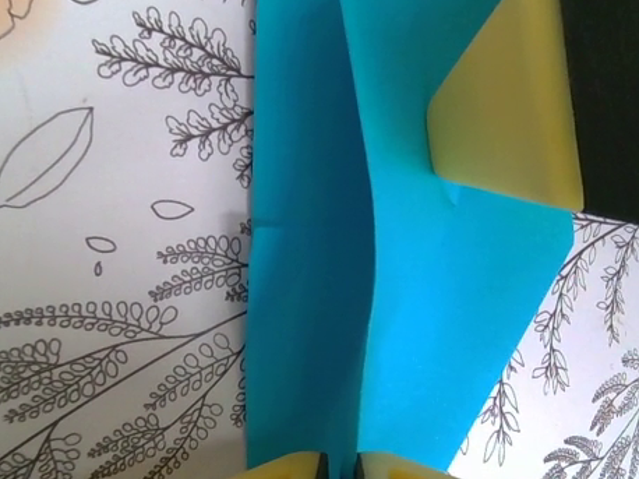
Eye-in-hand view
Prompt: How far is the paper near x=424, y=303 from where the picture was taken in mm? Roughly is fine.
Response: 116mm

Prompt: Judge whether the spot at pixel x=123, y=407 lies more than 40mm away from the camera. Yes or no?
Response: Yes

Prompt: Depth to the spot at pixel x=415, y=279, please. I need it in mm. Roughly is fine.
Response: 115mm

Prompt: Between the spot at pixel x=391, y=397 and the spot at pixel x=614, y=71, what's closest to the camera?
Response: The spot at pixel x=614, y=71

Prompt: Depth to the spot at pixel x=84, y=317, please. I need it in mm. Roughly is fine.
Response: 86mm

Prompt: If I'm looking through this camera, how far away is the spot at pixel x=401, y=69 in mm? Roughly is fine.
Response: 116mm

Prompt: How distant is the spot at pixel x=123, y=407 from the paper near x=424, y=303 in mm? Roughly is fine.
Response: 63mm

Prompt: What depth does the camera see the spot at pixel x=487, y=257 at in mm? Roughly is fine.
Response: 127mm

